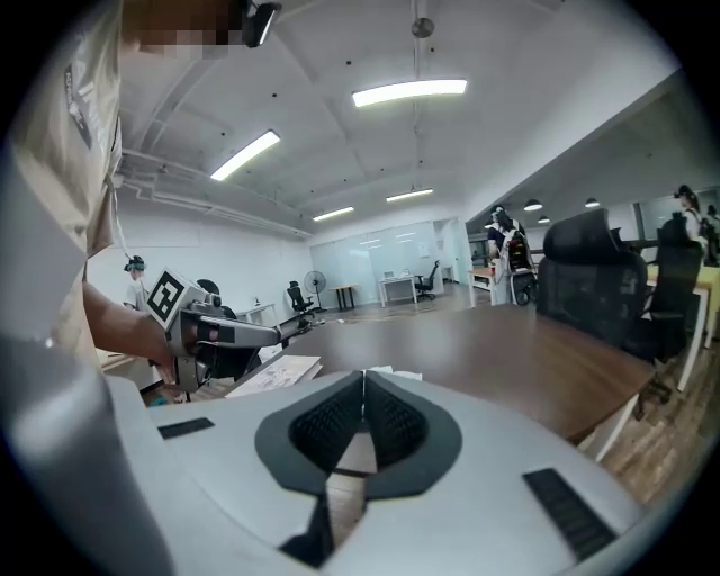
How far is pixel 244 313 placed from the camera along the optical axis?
290.6cm

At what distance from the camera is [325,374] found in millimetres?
507

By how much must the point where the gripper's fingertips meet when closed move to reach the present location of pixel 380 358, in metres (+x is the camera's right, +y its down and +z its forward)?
(0.063, 0.178, 0.448)

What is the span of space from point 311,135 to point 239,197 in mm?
2202

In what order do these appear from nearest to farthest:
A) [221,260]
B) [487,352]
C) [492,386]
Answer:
[492,386] < [487,352] < [221,260]

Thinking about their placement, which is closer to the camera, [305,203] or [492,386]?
[492,386]

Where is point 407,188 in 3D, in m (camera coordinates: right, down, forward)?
(1.374, -3.225, 4.828)

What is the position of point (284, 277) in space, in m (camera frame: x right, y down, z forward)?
(-2.369, -0.383, 4.740)

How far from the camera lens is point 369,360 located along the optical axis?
1.815 ft

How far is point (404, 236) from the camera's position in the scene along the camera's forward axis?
513.2cm

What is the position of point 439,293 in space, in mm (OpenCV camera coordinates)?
(2270, 84, 4910)

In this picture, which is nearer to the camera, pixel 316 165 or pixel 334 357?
pixel 334 357

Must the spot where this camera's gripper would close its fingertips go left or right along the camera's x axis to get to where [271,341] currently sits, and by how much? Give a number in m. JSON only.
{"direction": "left", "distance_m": 0.113}

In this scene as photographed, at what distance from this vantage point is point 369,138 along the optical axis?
2793 mm

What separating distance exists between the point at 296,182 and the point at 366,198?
7.653ft

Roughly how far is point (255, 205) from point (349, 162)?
258.9cm

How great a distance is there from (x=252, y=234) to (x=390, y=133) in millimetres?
3945

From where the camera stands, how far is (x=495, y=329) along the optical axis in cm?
56.0

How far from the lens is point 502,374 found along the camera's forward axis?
32.7cm

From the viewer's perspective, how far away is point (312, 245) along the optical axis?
19.385 ft

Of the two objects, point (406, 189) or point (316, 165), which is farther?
point (406, 189)

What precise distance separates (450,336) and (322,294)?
5538mm

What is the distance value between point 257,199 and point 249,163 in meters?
1.17

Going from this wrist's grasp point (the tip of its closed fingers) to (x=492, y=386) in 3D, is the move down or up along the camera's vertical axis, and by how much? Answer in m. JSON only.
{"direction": "down", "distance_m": 0.166}

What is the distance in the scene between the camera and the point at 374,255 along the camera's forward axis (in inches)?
213.50

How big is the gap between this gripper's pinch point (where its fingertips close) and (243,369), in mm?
208

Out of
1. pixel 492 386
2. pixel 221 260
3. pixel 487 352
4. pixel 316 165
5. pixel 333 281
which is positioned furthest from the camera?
pixel 333 281
